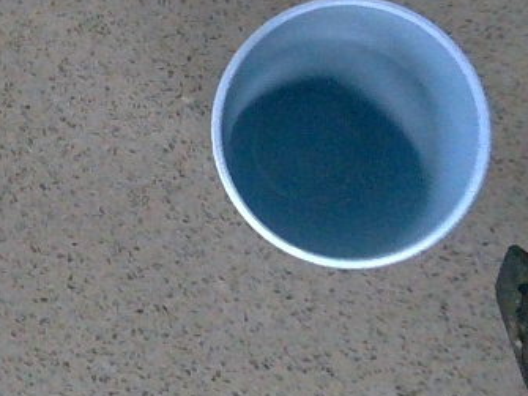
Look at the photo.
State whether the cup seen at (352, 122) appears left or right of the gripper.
right
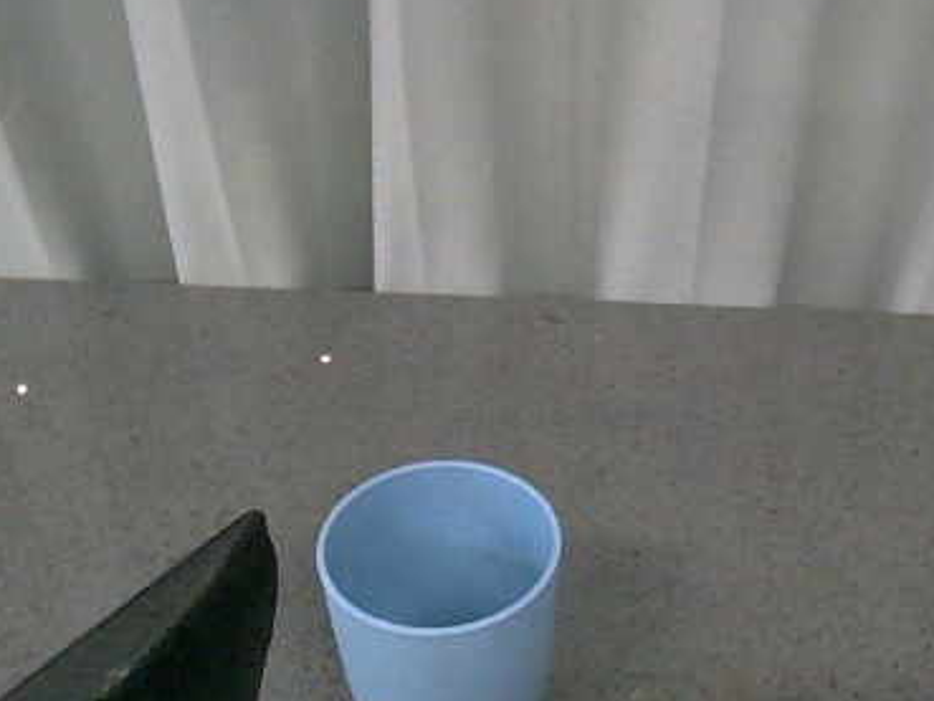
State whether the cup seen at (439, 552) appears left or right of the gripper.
left
